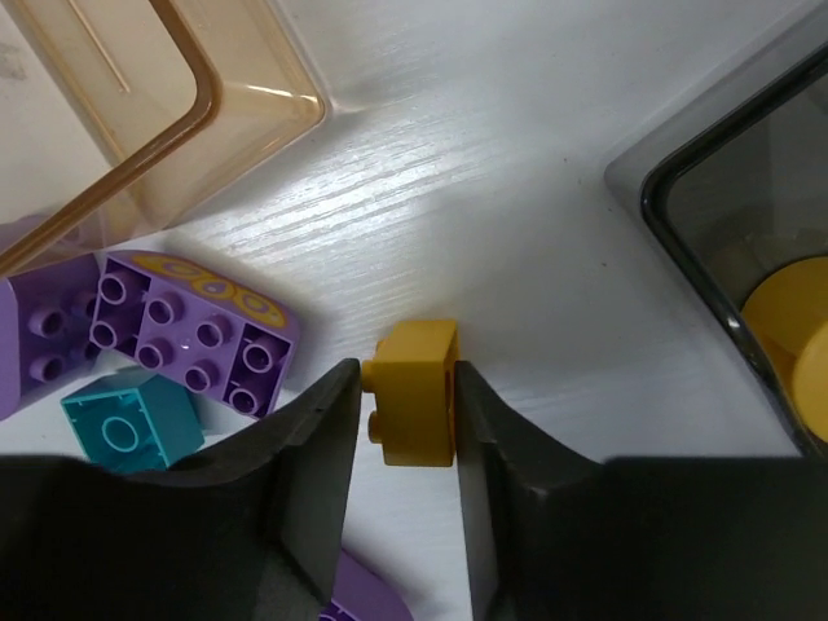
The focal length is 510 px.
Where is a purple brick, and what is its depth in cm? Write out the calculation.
Pixel: (194, 326)
Endpoints: (100, 285), (286, 368)
Span in pixels = √((286 - 100)² + (368 - 285)²) = 204 px
True span ≈ 6.1 cm
Depth = focal length · true span / span in pixels = 510 · 6.1 / 204 = 15.2 cm
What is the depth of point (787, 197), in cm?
12.9
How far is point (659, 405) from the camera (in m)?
0.152
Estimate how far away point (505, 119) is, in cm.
13.5
